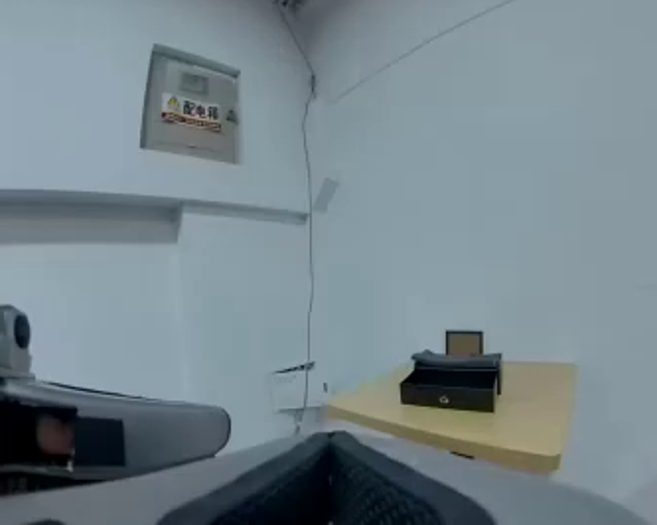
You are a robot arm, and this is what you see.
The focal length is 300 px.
Query: Depth check: which is nearer the camera, the spot at (172, 427) or the spot at (324, 229)?
Result: spot at (172, 427)
Query: Checking: how far is the spot at (346, 190) from my camera right now? (in centimetres)
Result: 150
Query: Estimate the true distance between the spot at (235, 186) and the spot at (525, 375). (in centimetres)
Result: 133
Query: between the spot at (233, 253) and the spot at (525, 375) which is further from camera
Result: spot at (233, 253)
Query: Range to the spot at (235, 186)? (in centimetres)
Result: 129
Query: How far from the camera would you say the spot at (387, 36) is? (in centimetres)
Result: 131
